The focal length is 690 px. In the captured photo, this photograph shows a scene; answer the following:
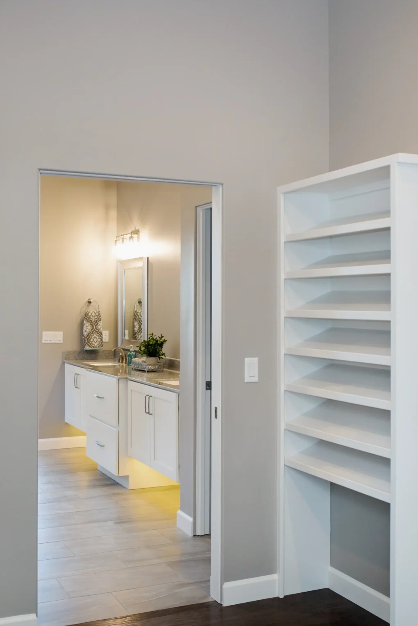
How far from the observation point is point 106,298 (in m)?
7.39

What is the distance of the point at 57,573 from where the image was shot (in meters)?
3.72

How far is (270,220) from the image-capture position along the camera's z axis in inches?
138

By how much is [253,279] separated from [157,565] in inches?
68.1

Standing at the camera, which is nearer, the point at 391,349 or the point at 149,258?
the point at 391,349

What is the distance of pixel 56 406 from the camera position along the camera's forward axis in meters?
7.04

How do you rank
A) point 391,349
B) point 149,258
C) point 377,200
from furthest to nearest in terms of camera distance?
1. point 149,258
2. point 377,200
3. point 391,349

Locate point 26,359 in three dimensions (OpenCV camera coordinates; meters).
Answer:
(-0.79, 0.20, 2.98)

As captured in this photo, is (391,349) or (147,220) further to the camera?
(147,220)

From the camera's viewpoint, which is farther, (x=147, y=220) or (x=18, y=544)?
(x=147, y=220)

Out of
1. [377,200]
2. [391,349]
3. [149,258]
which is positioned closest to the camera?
[391,349]

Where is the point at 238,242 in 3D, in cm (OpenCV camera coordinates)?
(15, -35, 342)

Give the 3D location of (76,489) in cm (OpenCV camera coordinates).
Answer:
(-108, 143, 552)

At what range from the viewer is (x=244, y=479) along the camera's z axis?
3419 mm

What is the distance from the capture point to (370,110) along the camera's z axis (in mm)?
3339

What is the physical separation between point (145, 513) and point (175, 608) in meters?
1.59

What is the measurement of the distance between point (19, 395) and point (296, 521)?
5.08 feet

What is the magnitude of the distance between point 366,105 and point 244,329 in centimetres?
123

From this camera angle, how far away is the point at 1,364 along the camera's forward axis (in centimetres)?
294

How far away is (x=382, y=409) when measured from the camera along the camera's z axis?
286cm

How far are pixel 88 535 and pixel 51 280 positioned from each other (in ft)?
11.1

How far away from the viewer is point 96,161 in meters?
3.12

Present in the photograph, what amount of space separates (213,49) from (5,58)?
100 centimetres
